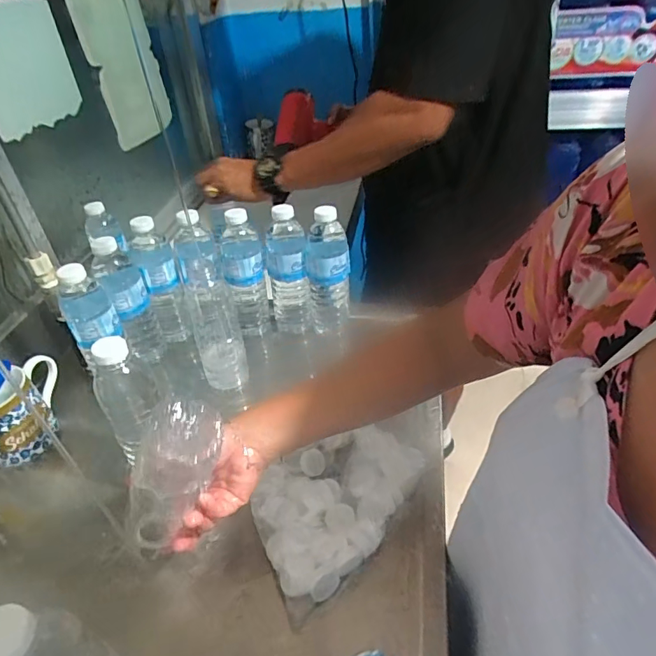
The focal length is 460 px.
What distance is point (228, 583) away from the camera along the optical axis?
475 millimetres

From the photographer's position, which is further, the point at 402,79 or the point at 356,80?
the point at 356,80

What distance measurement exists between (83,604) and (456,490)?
0.456 meters

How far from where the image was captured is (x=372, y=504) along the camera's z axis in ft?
1.668

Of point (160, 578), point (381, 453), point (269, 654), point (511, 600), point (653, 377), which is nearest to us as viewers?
point (653, 377)

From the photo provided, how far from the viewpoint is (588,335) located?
0.260 metres

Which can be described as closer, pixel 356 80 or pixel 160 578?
pixel 160 578

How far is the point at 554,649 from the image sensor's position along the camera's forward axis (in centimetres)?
23.7

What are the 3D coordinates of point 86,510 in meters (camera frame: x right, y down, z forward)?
(-0.284, 0.215, 0.545)

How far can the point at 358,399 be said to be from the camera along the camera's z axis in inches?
18.60

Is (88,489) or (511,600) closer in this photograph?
(511,600)

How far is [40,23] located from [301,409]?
74.0 centimetres

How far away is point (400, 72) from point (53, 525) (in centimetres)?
80.0

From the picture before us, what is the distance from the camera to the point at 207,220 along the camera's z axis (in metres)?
0.857

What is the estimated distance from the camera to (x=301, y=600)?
452 millimetres

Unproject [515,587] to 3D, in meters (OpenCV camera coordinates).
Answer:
(0.117, 0.162, 0.289)

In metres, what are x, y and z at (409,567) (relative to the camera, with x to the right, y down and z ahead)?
(0.082, 0.242, 0.467)

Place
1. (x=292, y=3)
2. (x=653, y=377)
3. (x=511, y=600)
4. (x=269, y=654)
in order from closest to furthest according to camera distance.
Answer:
(x=653, y=377)
(x=511, y=600)
(x=269, y=654)
(x=292, y=3)

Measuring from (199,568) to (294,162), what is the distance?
59.0cm

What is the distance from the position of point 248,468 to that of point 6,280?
0.568 m

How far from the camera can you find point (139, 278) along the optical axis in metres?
0.656

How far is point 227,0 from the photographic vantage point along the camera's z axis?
1203 millimetres

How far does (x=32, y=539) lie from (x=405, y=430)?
495 mm
